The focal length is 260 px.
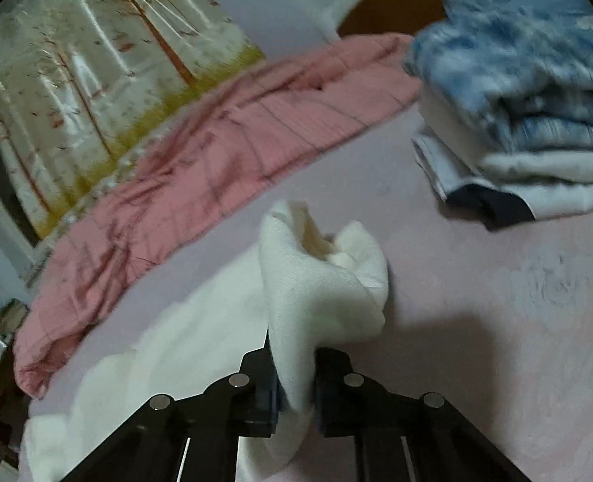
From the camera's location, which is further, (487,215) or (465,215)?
(465,215)

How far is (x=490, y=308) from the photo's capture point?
0.402 ft

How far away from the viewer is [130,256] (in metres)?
0.556

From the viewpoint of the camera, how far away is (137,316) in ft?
1.301

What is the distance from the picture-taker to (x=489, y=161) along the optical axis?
14.1cm

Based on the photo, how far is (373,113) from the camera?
488mm

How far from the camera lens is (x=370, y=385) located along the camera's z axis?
0.072m

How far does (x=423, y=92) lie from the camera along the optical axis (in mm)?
260

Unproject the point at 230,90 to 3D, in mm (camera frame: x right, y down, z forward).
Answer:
(-188, -440, 652)

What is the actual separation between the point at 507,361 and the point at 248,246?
12.90 inches

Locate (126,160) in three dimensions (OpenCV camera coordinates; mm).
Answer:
(-728, -363, 913)

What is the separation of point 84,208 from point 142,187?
0.508 m

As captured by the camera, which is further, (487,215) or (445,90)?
(487,215)

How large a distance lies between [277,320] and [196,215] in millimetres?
469

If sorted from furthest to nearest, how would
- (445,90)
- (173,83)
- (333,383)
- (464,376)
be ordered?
(173,83)
(445,90)
(464,376)
(333,383)

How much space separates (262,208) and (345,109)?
0.286 meters

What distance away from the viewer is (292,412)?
8.5 centimetres

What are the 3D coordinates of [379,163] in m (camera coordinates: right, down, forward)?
(0.120, -0.115, 0.358)

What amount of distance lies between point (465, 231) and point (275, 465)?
0.704ft

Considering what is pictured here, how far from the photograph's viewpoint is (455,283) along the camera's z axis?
0.152 metres

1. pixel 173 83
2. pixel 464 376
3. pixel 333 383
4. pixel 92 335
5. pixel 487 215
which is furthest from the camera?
pixel 173 83

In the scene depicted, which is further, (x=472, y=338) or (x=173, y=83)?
(x=173, y=83)

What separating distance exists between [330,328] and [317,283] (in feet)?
0.070
